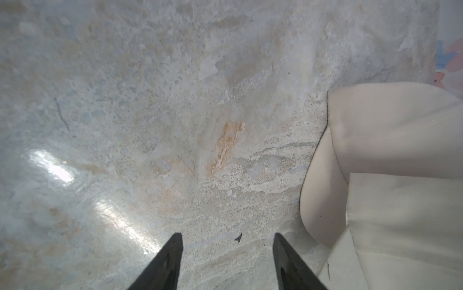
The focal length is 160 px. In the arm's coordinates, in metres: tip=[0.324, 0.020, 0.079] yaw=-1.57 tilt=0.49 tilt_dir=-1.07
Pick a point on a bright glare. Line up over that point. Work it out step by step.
Bright glare: at (42, 158)
Where the gripper would land: (199, 188)
Error right in the picture ≈ -0.100 m
Error up in the picture ≈ 0.041 m
Picture right, in the arm's axes = (cos(yaw), sin(yaw)) = (cos(-1.57), sin(-1.57)) = (0.001, -1.000)
Picture up, in the arm's axes = (-sin(yaw), cos(yaw)) = (1.000, 0.001)
Move = error right × picture right + error up × picture up = -0.100 × (0.001, -1.000) + 0.041 × (1.000, 0.001) = (0.041, 0.100) m
Target = tip + move = (0.324, 0.020) + (0.041, 0.100) = (0.365, 0.120) m
Length of the move = √(0.041² + 0.100²) = 0.108 m
Lined up before moving (within 0.02 m)? 0.108 ≥ 0.02, so no
